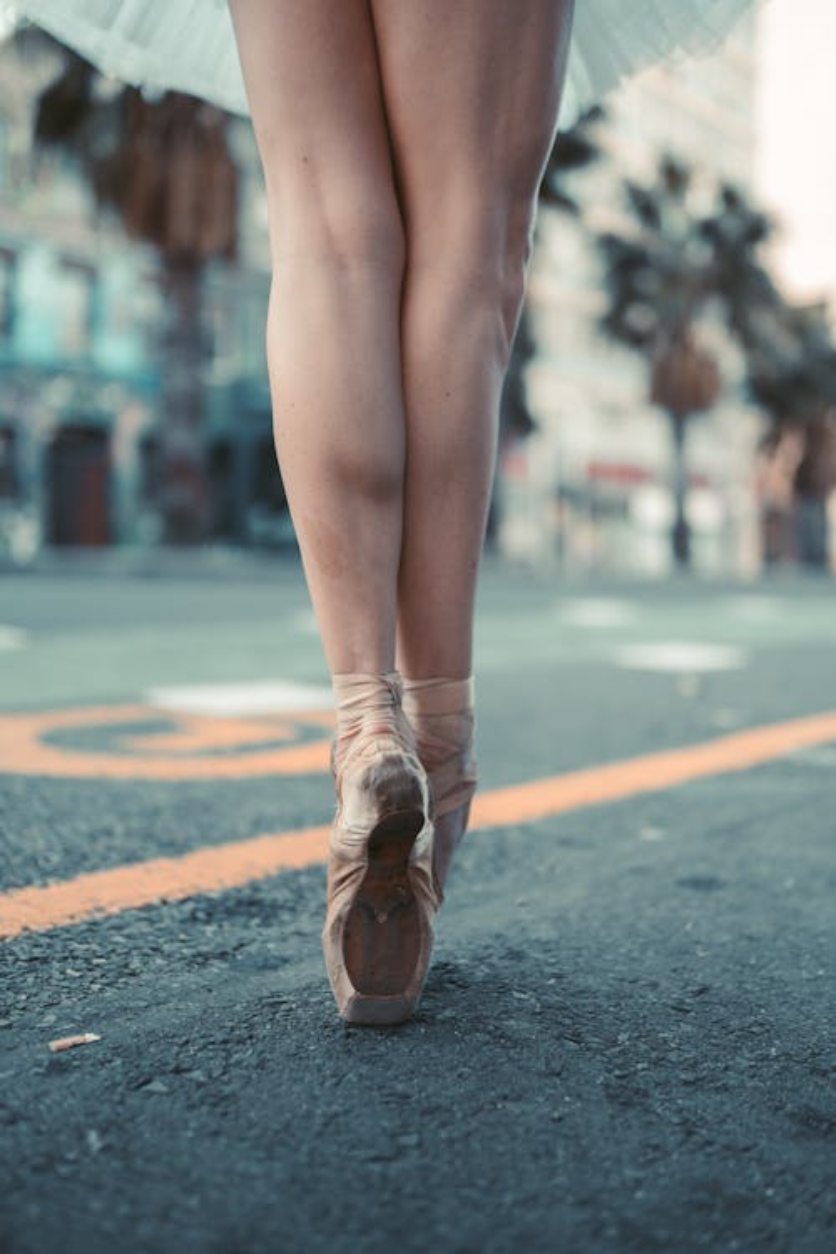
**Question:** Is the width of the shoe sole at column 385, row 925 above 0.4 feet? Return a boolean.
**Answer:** false

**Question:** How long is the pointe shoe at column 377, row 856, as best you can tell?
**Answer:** 0.8 feet

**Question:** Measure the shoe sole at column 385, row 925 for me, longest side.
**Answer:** 0.5 feet

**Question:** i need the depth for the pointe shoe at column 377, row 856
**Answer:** 5.2 feet

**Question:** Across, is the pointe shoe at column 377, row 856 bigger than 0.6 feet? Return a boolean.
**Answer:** false

